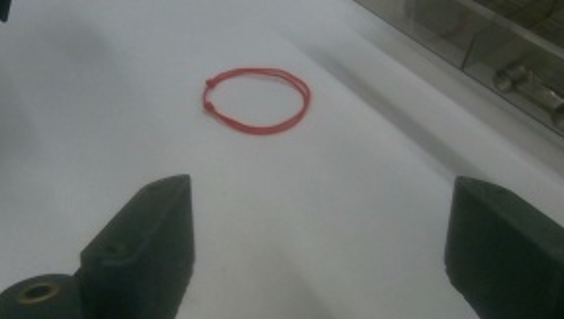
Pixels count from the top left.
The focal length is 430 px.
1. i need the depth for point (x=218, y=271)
Approximately 16.3 centimeters
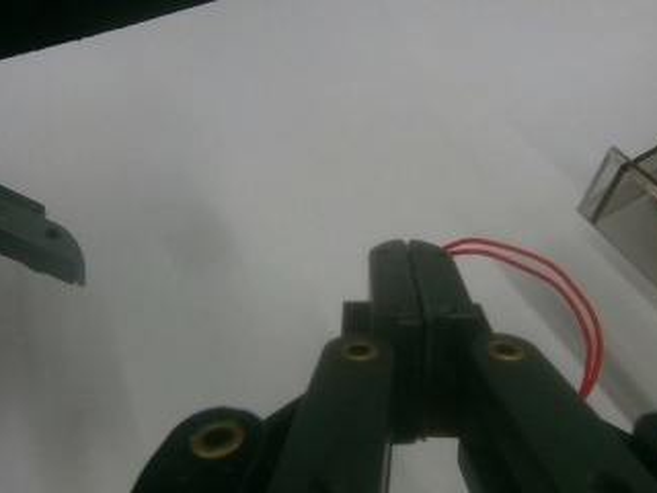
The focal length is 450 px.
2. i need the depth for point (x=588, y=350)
Approximately 15.5 centimeters
